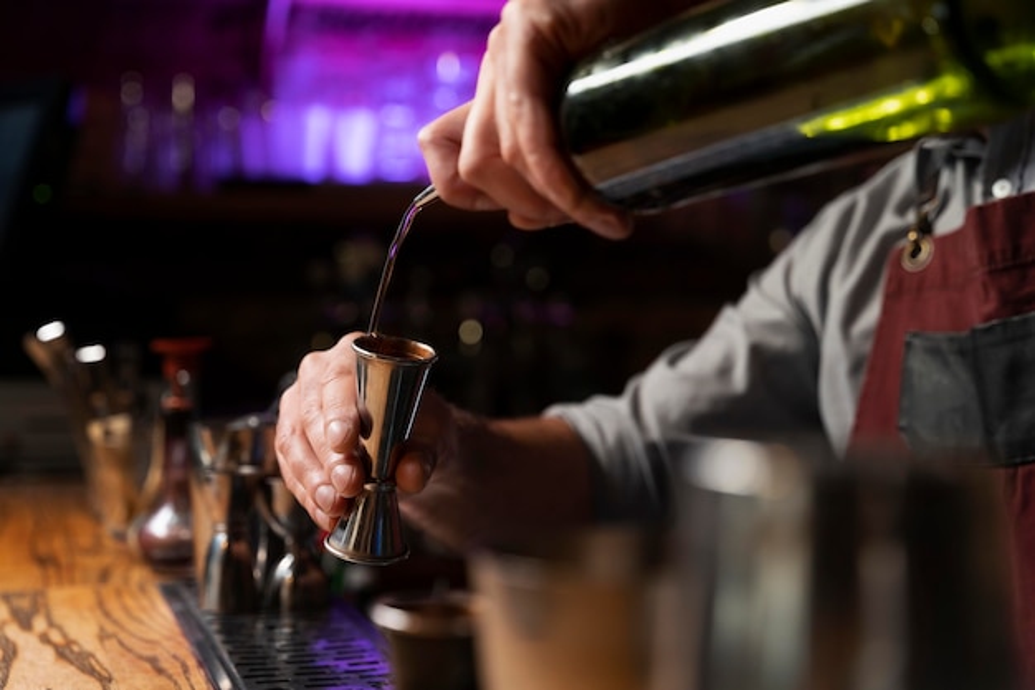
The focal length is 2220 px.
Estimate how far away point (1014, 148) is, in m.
1.382
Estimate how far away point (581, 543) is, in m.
0.803
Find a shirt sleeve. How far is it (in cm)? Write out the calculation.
Pixel: (758, 354)
Edges: (596, 507), (913, 186)
Span in the image = sqrt((913 - 596)**2 + (507 - 186)**2) = 451 px
Real span ~ 31.6 cm
Distance = focal length * real span / span in the image = 2220 * 31.6 / 451 = 155.5 cm
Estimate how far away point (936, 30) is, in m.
0.858
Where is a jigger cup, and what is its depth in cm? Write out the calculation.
Pixel: (382, 445)
Edges: (366, 563), (395, 338)
Span in the image = sqrt((395 - 366)**2 + (563 - 338)**2) = 227 px
Real span ~ 11.2 cm
Distance = focal length * real span / span in the image = 2220 * 11.2 / 227 = 109.5 cm
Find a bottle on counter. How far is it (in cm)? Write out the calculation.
Pixel: (171, 464)
Edges: (161, 571), (182, 338)
Span in the image = sqrt((182 - 161)**2 + (571 - 338)**2) = 234 px
Real span ~ 16.6 cm
Distance = focal length * real span / span in the image = 2220 * 16.6 / 234 = 157.5 cm
